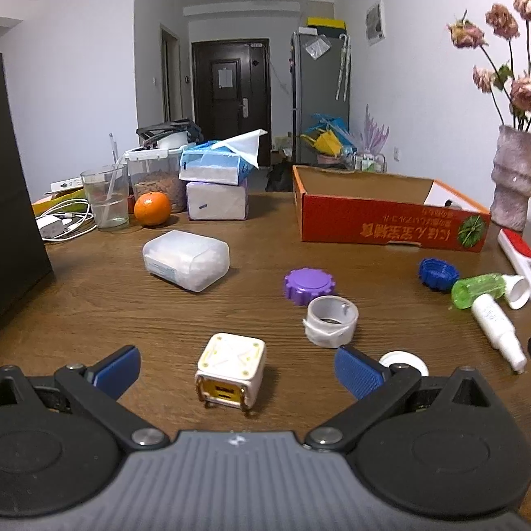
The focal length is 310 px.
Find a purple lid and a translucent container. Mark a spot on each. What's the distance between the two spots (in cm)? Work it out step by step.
Purple lid: pixel (306, 284), depth ≈ 30.2 cm
Translucent container: pixel (190, 260), depth ≈ 31.6 cm
Offset in the image plane ≈ 12.0 cm
Depth offset = 31.6 − 30.2 = 1.4 cm
Straight-line distance = √(offset in the image plane² + depth offset²) = √(12.0² + 1.4²) = 12.1 cm
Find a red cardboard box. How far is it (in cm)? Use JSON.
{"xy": [340, 207], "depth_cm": 39.6}
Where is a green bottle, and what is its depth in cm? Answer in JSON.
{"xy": [481, 286], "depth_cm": 26.3}
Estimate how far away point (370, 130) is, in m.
2.123
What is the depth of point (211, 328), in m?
0.277
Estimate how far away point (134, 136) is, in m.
2.457
